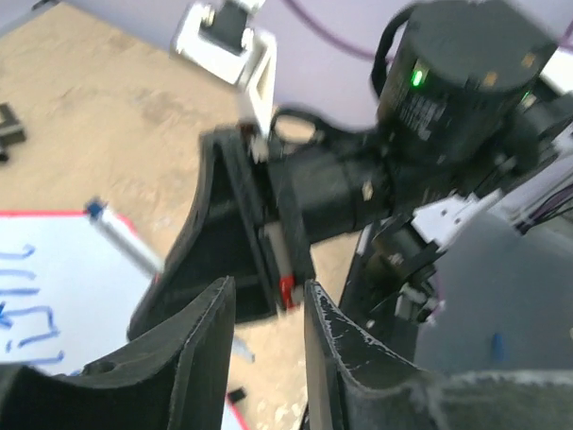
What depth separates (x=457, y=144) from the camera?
0.617ft

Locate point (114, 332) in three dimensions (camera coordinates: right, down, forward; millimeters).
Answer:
(-175, 119, 409)

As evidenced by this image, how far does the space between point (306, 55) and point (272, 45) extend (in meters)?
0.56

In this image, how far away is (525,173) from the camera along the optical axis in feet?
0.77

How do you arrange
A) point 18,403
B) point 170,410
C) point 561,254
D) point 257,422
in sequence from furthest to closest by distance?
point 561,254, point 257,422, point 170,410, point 18,403

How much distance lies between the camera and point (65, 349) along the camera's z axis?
14.31 inches

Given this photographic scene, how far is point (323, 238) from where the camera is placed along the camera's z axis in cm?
22.0

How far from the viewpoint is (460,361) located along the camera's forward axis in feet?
1.93

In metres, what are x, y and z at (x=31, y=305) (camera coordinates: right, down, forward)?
(-0.234, 0.083, 0.370)

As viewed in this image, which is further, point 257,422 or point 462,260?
point 462,260

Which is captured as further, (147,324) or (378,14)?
(378,14)

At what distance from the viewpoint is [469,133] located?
181mm

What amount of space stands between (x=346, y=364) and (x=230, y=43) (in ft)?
0.52

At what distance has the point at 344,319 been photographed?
11.1cm

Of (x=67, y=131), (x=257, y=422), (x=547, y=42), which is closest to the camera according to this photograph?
(x=547, y=42)

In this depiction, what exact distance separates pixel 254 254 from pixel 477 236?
2.140 feet

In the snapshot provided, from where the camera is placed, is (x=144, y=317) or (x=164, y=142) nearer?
(x=144, y=317)

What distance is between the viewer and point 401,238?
51.5cm

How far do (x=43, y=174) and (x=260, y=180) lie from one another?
50.3 cm

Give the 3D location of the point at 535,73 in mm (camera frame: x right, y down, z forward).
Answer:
(98, -56, 158)

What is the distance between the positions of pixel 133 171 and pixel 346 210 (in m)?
0.49

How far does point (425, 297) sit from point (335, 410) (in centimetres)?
57.3

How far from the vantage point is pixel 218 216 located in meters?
0.20
